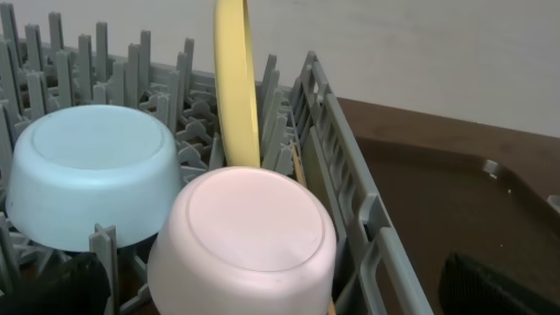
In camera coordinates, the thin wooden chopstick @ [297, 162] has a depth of 40.1 cm.
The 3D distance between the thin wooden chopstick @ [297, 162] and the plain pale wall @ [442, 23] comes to 37.3 cm.
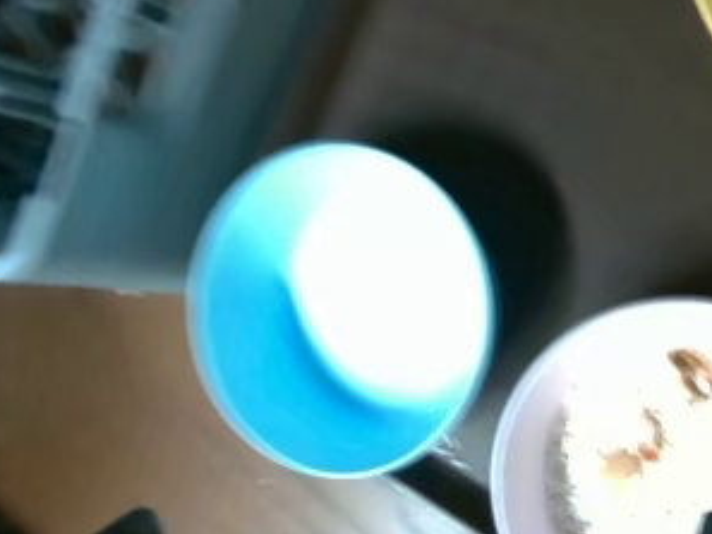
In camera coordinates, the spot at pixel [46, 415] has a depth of 40.8 cm.
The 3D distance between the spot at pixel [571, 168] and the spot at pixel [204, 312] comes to 14.9 cm.
